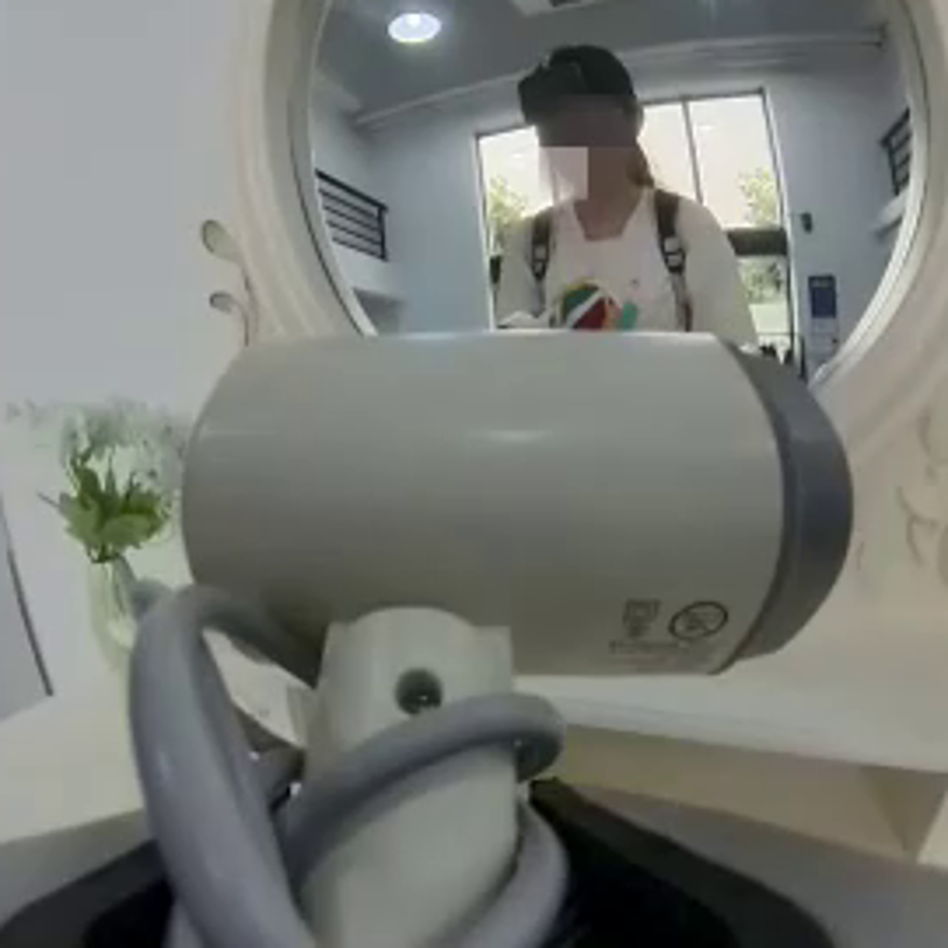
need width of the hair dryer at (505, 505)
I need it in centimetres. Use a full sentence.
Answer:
Width-wise, the hair dryer at (505, 505) comes in at 6.6 centimetres.
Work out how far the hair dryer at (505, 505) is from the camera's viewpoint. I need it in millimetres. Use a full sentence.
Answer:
From the viewpoint of this photo, the hair dryer at (505, 505) is 92 millimetres away.
